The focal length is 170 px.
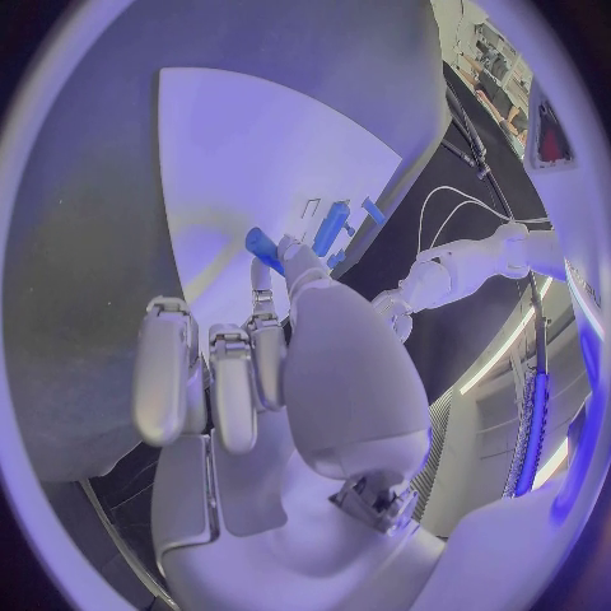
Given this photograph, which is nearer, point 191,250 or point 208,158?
point 208,158

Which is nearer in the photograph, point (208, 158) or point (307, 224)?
point (208, 158)

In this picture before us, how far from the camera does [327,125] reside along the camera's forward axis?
0.355ft

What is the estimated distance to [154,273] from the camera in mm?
93

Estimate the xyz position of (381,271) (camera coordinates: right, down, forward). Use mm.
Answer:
(414, -132, 805)

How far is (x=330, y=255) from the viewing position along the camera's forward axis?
13.37 inches

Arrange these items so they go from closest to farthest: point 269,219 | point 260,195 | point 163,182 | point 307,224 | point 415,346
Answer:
point 163,182
point 260,195
point 269,219
point 307,224
point 415,346

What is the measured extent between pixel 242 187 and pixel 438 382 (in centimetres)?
137.8

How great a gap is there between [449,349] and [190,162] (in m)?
1.282

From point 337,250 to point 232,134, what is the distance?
313mm

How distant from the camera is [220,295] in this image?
0.172 meters

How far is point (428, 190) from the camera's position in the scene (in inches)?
20.76

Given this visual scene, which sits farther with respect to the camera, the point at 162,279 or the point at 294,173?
the point at 294,173

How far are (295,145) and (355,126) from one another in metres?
0.076

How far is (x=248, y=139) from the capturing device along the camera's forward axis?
80 mm

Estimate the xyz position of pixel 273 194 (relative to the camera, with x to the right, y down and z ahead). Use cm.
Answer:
(-2.1, -7.1, 12.8)

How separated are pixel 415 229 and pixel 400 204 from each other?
111mm

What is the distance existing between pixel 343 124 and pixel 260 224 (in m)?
0.104

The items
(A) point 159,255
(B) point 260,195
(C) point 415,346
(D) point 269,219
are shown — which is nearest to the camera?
(A) point 159,255

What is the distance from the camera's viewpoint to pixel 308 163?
0.128 meters

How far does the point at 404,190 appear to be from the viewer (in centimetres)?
49.7

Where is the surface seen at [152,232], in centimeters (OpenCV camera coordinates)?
(-8.5, -3.4, 7.5)

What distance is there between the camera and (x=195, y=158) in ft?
0.218
